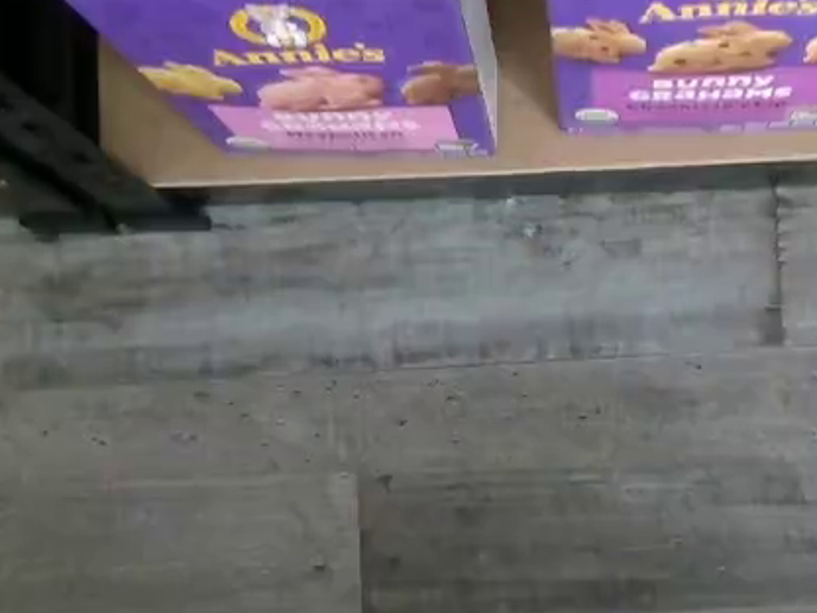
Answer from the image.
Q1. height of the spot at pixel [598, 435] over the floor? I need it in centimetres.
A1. ~0.0 centimeters

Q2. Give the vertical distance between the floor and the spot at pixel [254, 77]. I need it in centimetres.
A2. ~19.6 centimeters

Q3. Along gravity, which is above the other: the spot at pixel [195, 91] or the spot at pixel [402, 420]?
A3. the spot at pixel [195, 91]

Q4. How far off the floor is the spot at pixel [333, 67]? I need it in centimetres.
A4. ~20.5 centimeters

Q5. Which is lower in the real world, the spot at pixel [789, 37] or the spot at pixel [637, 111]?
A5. the spot at pixel [637, 111]

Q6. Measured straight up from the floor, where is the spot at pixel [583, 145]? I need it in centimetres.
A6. ~7.1 centimeters

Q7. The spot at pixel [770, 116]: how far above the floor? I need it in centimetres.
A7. ~9.6 centimeters

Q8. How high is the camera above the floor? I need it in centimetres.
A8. ~65.7 centimeters

